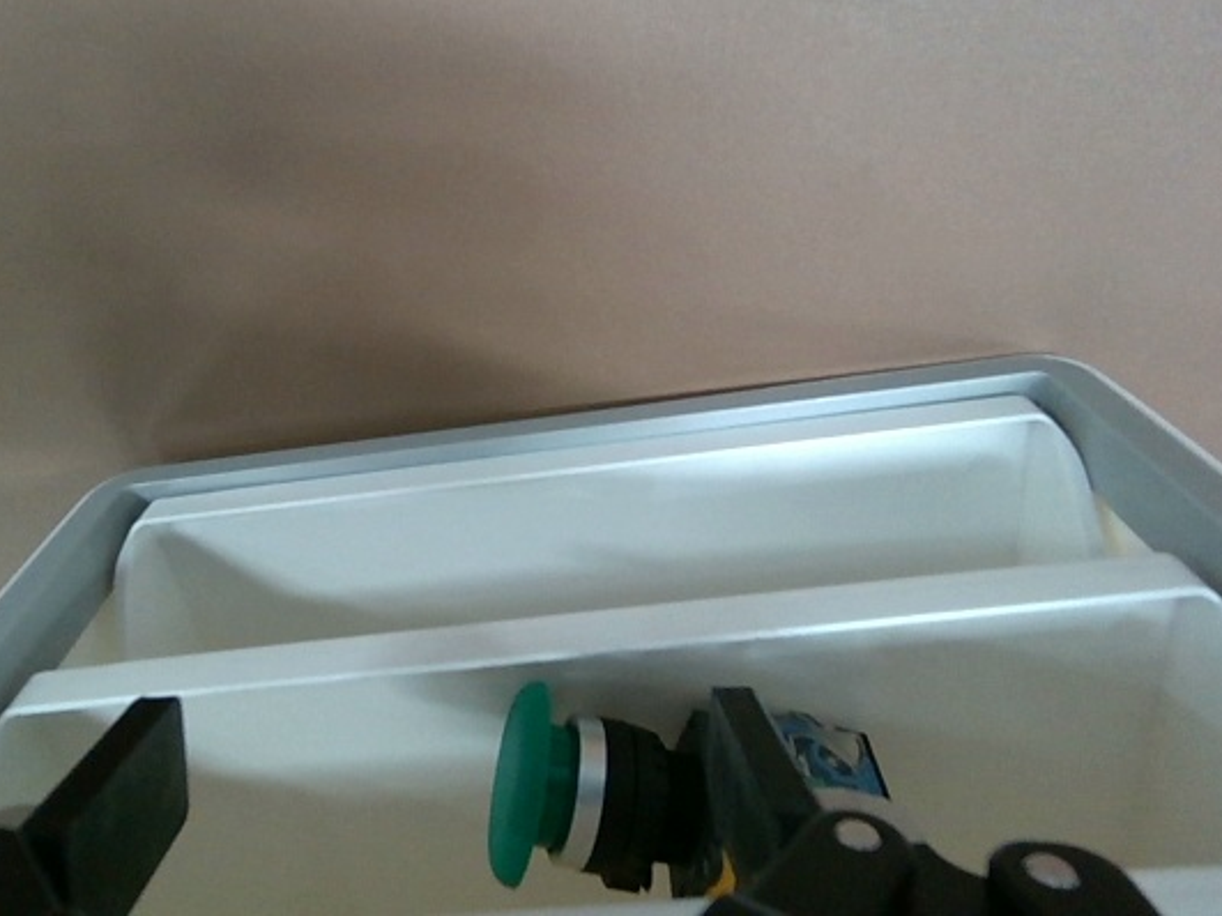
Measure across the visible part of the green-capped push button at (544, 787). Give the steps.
Actual span ~ 1.6 cm
Edge pixels: (496, 780), (576, 793)
Span in the image = sqrt((576 - 496)**2 + (793 - 780)**2) = 81 px
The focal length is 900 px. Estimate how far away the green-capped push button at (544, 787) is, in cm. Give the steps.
Distance from the camera = focal length * actual span / span in the image = 900 * 1.6 / 81 = 17.8 cm
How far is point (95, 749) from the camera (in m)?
0.13
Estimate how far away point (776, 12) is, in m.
0.21
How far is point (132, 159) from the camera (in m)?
0.23
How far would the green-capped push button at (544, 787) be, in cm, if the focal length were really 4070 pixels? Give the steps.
Distance from the camera = focal length * actual span / span in the image = 4070 * 1.6 / 81 = 80.4 cm
